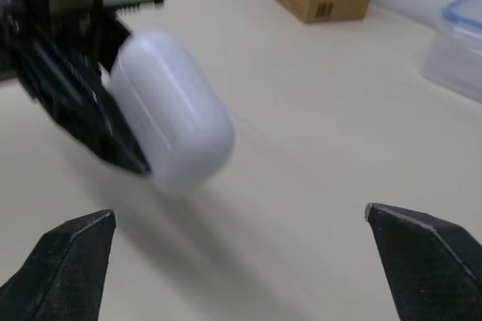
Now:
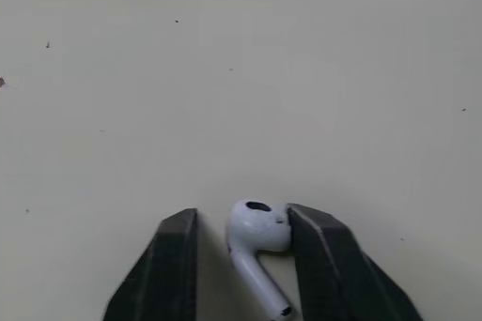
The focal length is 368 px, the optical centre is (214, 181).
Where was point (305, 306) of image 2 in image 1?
on the gripper
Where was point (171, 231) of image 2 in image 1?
on the gripper
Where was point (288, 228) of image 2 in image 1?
moved
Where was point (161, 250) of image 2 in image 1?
on the gripper
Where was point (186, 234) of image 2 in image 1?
on the gripper
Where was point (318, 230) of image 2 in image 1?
on the gripper
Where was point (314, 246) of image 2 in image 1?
on the gripper
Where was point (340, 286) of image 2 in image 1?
on the gripper
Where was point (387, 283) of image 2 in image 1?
on the gripper
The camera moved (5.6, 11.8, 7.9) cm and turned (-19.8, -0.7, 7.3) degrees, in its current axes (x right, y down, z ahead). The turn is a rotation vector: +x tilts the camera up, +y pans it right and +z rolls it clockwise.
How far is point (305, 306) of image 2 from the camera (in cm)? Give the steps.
In image 1: it moves with the camera, so can't triangulate
Estimated depth ≈ 7.8 cm
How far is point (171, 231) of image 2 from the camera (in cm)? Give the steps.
In image 1: it moves with the camera, so can't triangulate
Estimated depth ≈ 7.8 cm
